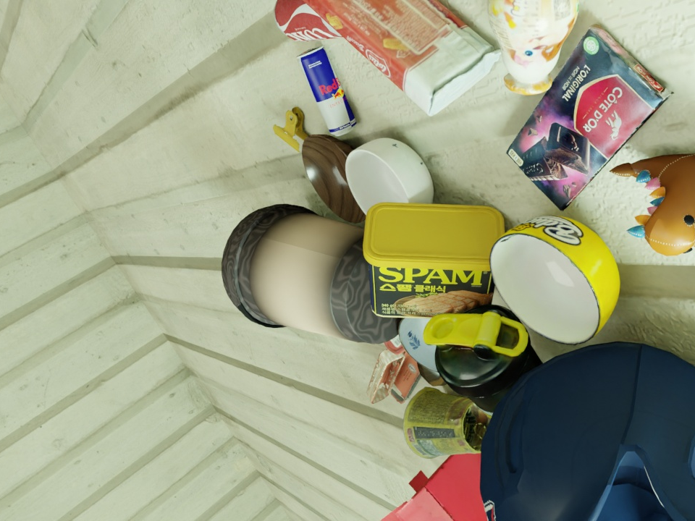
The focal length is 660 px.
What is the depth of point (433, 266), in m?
0.64
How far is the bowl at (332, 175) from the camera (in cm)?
80.5
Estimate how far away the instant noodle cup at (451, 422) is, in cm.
92.0
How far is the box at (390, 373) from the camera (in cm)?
102.8
